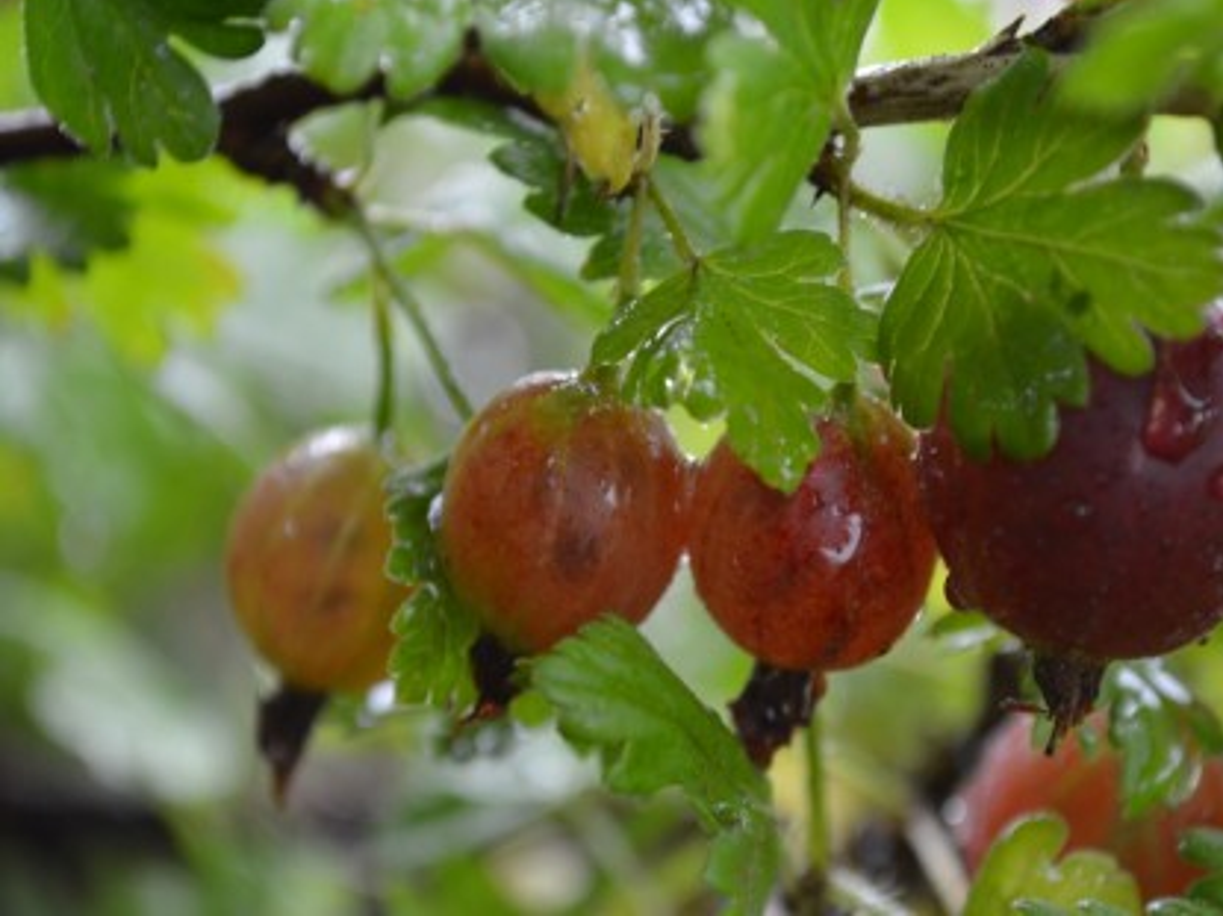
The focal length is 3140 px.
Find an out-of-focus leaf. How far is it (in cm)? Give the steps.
Position in the image: (431, 599)
Edge pixels: (411, 469), (440, 705)
Span in the image = √((440 − 411)² + (705 − 469)²) = 238 px
Actual span ≈ 1.3 cm
Distance from the camera = focal length × actual span / span in the image = 3140 × 1.3 / 238 = 17.2 cm
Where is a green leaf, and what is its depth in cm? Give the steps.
Position in the image: (1038, 269)
Edge pixels: (959, 437), (1115, 122)
Span in the image = √((1115 − 959)² + (437 − 122)²) = 352 px
Actual span ≈ 1.7 cm
Distance from the camera = focal length × actual span / span in the image = 3140 × 1.7 / 352 = 15.2 cm
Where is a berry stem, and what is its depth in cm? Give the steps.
Position in the image: (411, 313)
Edge pixels: (355, 204), (470, 419)
Span in the image = √((470 − 355)² + (419 − 204)²) = 244 px
Actual span ≈ 1.5 cm
Distance from the camera = focal length × actual span / span in the image = 3140 × 1.5 / 244 = 19.3 cm
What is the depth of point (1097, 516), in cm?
15.2
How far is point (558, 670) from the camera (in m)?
0.161
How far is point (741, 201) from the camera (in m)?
0.145
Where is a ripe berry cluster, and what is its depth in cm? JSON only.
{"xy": [806, 549], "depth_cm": 16.3}
